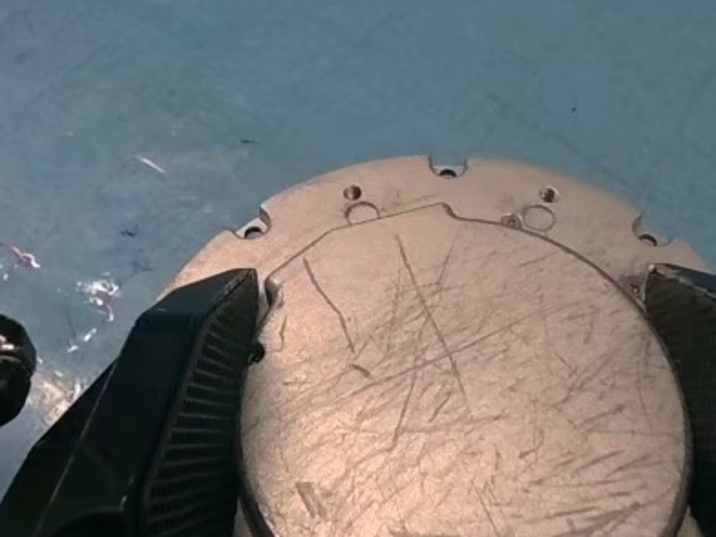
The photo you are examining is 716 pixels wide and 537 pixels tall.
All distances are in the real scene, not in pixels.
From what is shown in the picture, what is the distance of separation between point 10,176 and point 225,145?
0.173ft

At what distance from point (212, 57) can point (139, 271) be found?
0.239 feet

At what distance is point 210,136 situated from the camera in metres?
0.18

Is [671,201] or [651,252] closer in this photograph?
[651,252]

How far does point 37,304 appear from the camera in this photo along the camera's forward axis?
0.15m

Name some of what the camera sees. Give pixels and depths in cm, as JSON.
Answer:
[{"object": "motor housing", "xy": [395, 201], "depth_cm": 11.8}, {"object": "lid", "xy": [459, 431], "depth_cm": 8.8}]

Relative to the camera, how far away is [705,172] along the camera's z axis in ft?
0.56

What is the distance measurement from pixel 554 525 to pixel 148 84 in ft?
0.52

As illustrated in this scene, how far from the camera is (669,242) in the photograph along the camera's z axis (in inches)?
4.49

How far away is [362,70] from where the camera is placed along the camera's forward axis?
0.638 ft

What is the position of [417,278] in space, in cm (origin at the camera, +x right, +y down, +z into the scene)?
(0.8, 0.1, 10.2)

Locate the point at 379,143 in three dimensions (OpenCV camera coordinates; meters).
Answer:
(0.005, -0.031, 0.177)

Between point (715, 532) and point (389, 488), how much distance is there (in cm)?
3.7

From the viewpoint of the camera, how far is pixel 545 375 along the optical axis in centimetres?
9.1

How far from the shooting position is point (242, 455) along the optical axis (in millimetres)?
89

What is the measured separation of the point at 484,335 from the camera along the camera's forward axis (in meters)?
0.10

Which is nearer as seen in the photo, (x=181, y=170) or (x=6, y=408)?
(x=6, y=408)

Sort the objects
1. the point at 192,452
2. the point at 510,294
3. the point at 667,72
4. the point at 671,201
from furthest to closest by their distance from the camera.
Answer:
the point at 667,72
the point at 671,201
the point at 510,294
the point at 192,452
